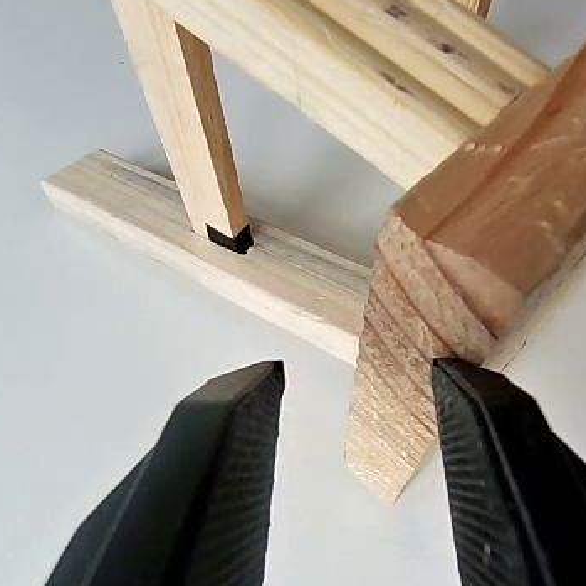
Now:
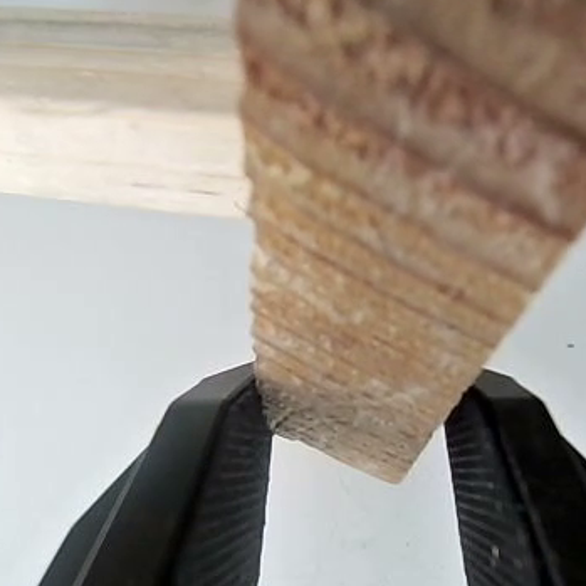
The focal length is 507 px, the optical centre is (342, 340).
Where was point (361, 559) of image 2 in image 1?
[438, 557]
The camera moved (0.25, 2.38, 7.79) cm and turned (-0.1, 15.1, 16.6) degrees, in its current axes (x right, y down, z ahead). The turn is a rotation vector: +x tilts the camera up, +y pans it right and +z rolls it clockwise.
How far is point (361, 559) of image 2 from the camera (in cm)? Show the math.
In image 1: (438, 557)
Lens distortion: small
Corrected for the turn = (438, 557) rotated by (0.1, -15.1, -16.6) degrees = (361, 533)
Disparity in y = 533 - 559 = -26 px
Pixels from centre = 533 - 340 = 193 px
Depth = (focal length * move down - pixels from centre * move ahead) / disparity = (507 * 2.38 - 193 * 7.79) / (-26) = (1206.66 - 1503.47) / (-26) = -296.81 / (-26) = 11.4 cm
